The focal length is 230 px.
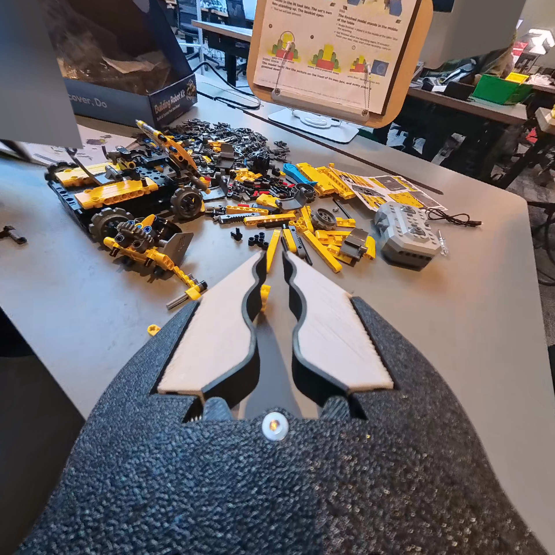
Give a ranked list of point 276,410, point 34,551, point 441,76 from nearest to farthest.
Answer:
1. point 34,551
2. point 276,410
3. point 441,76

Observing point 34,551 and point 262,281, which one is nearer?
point 34,551

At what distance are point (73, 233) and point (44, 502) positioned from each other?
0.775ft

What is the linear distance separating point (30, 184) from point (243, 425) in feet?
1.324

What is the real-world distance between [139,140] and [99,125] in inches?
4.02

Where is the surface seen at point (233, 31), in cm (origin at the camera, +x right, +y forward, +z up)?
(-33.6, 176.4, 186.5)

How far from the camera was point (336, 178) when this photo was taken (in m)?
0.389

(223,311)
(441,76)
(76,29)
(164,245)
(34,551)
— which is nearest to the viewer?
(34,551)

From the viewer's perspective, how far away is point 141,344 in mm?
179

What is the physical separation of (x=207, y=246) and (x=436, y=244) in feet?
0.870

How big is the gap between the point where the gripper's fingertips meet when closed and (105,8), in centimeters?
56.5

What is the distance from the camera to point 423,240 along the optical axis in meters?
0.270

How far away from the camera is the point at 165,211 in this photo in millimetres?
289

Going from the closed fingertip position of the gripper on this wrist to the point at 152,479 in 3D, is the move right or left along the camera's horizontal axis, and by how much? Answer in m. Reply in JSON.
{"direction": "left", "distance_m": 0.023}

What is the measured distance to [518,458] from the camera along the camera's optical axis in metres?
0.164

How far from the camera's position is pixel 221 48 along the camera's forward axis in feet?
6.651

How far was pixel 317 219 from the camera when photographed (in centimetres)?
30.0

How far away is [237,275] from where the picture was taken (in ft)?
0.365

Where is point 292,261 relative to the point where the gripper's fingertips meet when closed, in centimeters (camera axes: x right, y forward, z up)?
(0.8, -2.9, -0.5)

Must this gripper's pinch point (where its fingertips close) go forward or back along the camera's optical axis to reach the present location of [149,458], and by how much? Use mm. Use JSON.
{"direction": "back", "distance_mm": 106}

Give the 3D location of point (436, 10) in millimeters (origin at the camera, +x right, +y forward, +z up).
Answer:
(754, 1102, 1263)

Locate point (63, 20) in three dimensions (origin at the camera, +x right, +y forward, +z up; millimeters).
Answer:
(-380, 413, 456)

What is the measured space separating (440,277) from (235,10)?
5111mm

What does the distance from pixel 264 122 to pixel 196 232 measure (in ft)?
1.516

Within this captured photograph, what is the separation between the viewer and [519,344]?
0.234m

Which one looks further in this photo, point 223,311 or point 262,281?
point 262,281

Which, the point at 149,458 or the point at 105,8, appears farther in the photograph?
the point at 105,8
